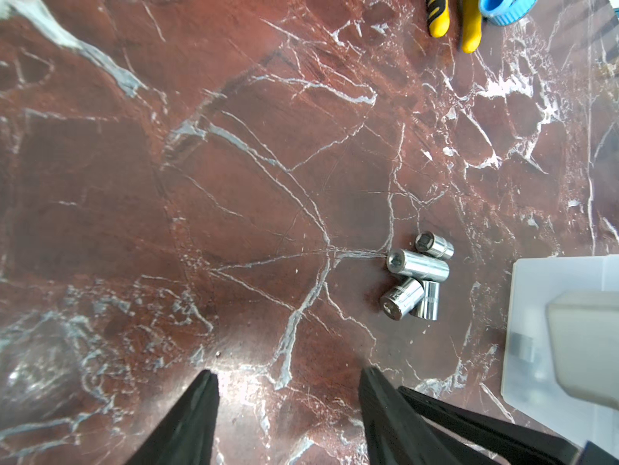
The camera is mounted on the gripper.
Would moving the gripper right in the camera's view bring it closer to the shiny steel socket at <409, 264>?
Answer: Yes.
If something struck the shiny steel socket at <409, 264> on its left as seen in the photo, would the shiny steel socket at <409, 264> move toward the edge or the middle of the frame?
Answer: The edge.
